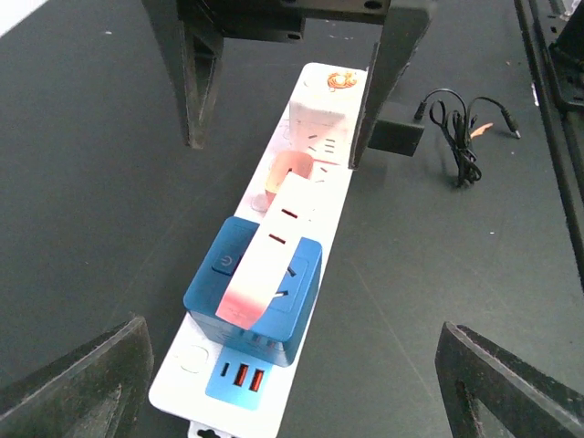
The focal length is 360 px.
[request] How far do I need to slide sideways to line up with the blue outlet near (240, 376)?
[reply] Just about 3.3 cm to the left.
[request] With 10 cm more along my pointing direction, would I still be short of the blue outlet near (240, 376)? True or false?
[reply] False
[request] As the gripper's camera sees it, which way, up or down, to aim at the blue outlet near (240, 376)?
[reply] Move the hand down.
